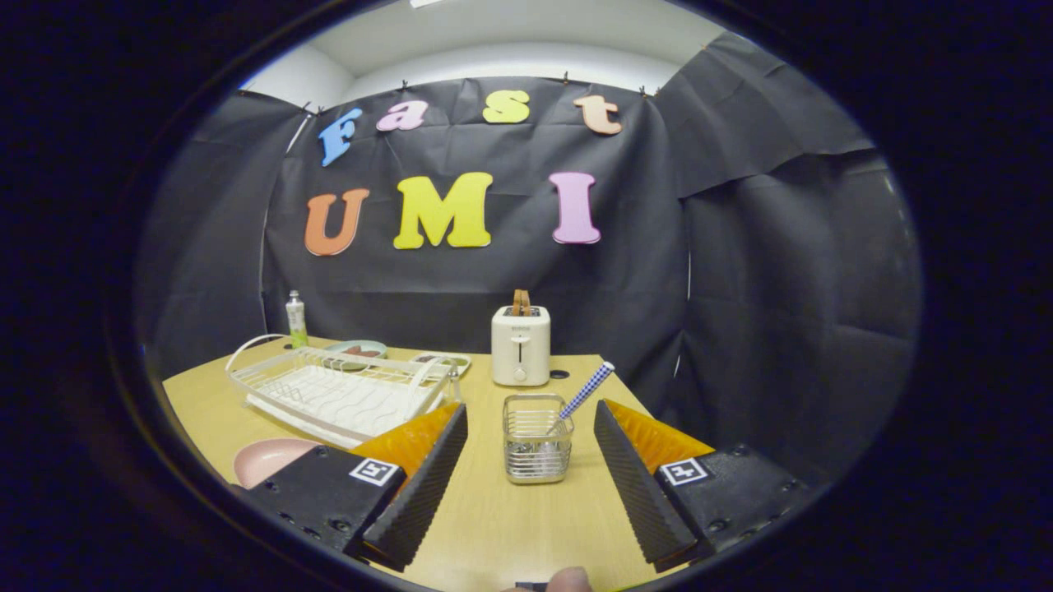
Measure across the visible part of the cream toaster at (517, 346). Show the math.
Physical size ≈ 12.3 cm
Endpoints: (491, 346), (549, 346)
Size in pixels = 549 − 491 = 58 px
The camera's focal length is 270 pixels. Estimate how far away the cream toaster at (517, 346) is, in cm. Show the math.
Depth = focal length × physical size / size in pixels = 270 × 12.3 / 58 = 57.3 cm
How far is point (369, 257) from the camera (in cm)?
82.7
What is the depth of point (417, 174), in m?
0.815
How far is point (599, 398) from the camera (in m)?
0.497
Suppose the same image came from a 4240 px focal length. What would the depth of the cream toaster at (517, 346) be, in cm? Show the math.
Depth = focal length × physical size / size in pixels = 4240 × 12.3 / 58 = 899.2 cm
